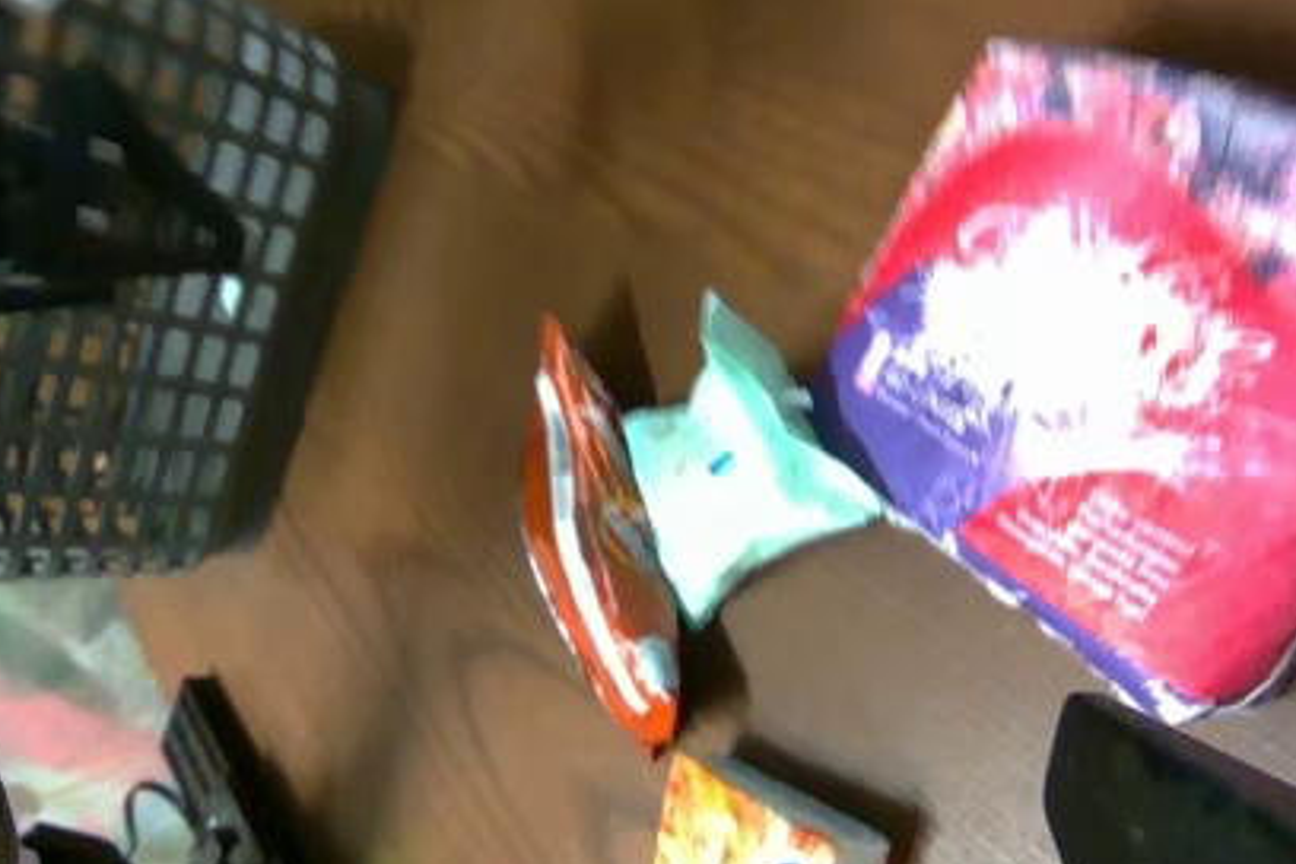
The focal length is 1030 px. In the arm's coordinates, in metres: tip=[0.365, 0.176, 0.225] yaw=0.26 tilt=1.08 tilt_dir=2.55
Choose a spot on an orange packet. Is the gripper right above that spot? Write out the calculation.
Orange packet: at (589, 535)
Spot straight below the gripper: (1287, 776)
Offset right in the image ≈ -0.201 m
Offset up in the image ≈ 0.084 m
Image right, in the arm's axes = (cos(yaw), sin(yaw)) = (cos(0.26), sin(0.26)) = (0.966, 0.257)
Image up, in the arm's axes = (-sin(yaw), cos(yaw)) = (-0.257, 0.966)
Move = offset right * image right + offset up * image up = -0.201 * (0.966, 0.257) + 0.084 * (-0.257, 0.966) = (-0.216, 0.029) m
Goal = tip + move = (0.365, 0.176) + (-0.216, 0.029) = (0.149, 0.205) m
Distance to move = sqrt((-0.216)^2 + 0.029^2) = 0.218 m
Lined up (within 0.02 m)? 0.218 >= 0.02, so no
